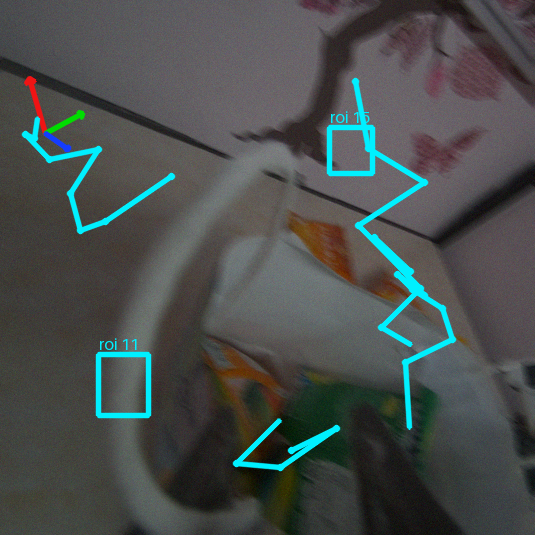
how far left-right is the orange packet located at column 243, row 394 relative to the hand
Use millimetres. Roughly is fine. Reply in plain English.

For the orange packet located at column 243, row 394: 41 mm left.

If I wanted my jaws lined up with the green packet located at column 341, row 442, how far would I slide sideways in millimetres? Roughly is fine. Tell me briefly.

Estimate: 41 mm right.

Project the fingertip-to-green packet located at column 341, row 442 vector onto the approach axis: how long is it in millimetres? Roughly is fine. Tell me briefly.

87 mm or so.

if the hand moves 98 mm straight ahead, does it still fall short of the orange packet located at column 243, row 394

yep

